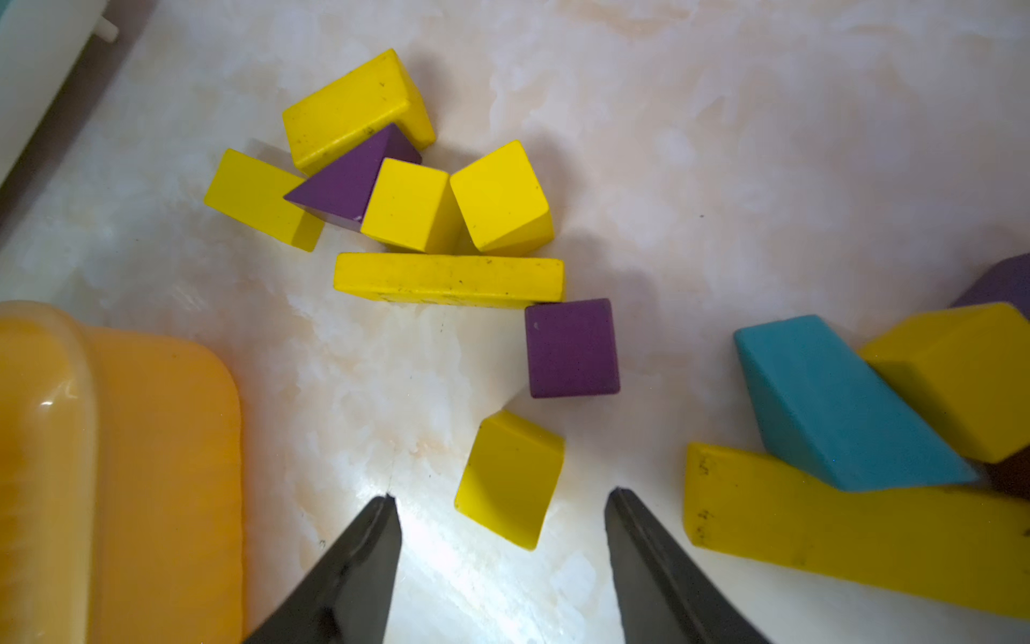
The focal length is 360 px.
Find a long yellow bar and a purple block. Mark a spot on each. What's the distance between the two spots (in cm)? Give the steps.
Long yellow bar: pixel (502, 283), depth ~ 12.8 cm
Purple block: pixel (570, 329), depth ~ 12.2 cm
Gap in the image plane ~ 2.7 cm
Depth gap = 12.8 - 12.2 = 0.6 cm
Total distance = sqrt(gap in the image plane**2 + depth gap**2) = sqrt(2.7**2 + 0.6**2) = 2.8 cm
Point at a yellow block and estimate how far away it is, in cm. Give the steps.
Pixel: (509, 479)
Edge pixels: (467, 463), (553, 492)
Size in pixels = sqrt((553 - 467)**2 + (492 - 463)**2) = 91 px
True size ~ 3.0 cm
Distance from the camera = focal length * true size / size in pixels = 360 * 3.0 / 91 = 11.9 cm
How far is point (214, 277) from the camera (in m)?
0.19
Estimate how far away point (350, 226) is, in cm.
16.3
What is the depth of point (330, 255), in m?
0.18
